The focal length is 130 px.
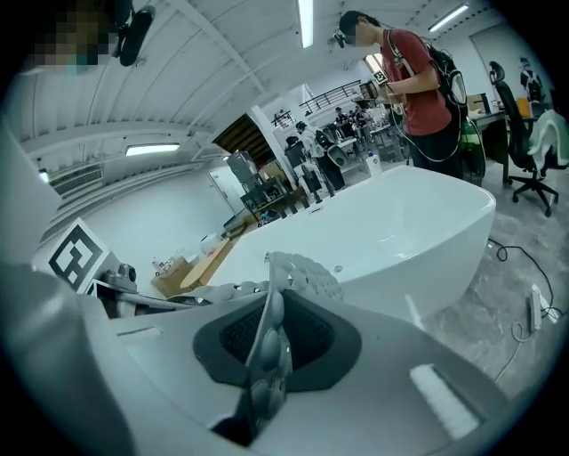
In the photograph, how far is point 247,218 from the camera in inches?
153.50

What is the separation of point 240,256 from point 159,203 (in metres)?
3.25

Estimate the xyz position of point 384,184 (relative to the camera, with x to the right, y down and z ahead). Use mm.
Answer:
(639, -255, 712)

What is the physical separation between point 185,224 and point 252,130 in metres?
3.32

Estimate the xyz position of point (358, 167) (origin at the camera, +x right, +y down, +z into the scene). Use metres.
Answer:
(1.935, -1.472, 3.030)

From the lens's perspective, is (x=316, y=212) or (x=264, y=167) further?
(x=264, y=167)

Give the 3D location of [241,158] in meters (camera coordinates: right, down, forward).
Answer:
(-1.119, -1.770, 3.293)

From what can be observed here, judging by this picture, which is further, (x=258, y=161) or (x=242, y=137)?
(x=258, y=161)

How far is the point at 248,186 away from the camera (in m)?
3.24

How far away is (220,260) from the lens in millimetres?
1677

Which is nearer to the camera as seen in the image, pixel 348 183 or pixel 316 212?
pixel 316 212

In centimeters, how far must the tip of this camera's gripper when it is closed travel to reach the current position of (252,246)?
102.4

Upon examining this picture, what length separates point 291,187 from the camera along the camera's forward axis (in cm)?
347.8

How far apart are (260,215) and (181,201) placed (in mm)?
2292

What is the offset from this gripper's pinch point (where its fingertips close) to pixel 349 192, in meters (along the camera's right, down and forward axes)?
(0.458, -0.273, 0.737)

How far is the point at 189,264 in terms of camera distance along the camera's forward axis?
2160mm

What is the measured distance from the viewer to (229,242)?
1.96m

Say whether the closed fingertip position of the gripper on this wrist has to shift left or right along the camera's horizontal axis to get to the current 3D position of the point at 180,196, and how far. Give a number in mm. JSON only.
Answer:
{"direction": "left", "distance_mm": 2916}

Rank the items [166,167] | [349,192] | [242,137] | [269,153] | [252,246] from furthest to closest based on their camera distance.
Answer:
1. [269,153]
2. [242,137]
3. [166,167]
4. [252,246]
5. [349,192]

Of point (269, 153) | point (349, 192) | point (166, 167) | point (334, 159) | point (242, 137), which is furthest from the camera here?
point (269, 153)

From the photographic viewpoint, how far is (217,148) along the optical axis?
390.2cm

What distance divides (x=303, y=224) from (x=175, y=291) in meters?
2.40

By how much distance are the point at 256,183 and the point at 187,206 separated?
2.13m

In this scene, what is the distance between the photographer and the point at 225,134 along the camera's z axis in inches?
127.91

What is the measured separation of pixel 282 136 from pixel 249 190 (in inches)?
99.82

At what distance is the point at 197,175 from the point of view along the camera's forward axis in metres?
4.01

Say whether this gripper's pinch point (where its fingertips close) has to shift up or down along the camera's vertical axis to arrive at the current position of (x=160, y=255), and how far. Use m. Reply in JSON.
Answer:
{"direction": "down", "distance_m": 0.604}
